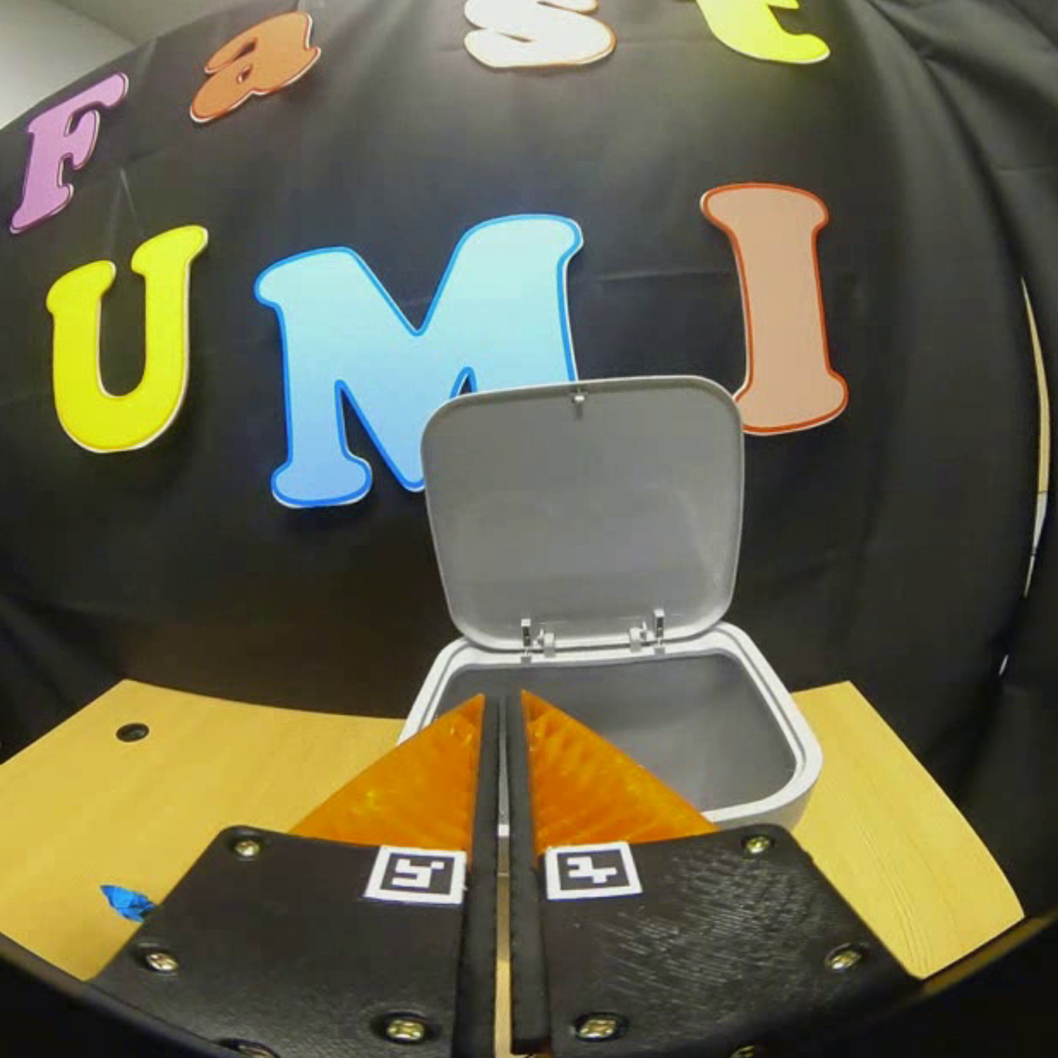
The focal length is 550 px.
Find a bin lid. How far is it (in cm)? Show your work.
Position in the image: (582, 468)
Edges: (433, 532), (741, 496)
Apparent span = sqrt((741 - 433)^2 + (532 - 496)^2) = 310 px
True span: about 18.7 cm
Distance from the camera = focal length * true span / apparent span = 550 * 18.7 / 310 = 33.2 cm
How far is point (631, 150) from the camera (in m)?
0.480
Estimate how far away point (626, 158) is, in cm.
48.1
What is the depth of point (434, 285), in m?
0.517
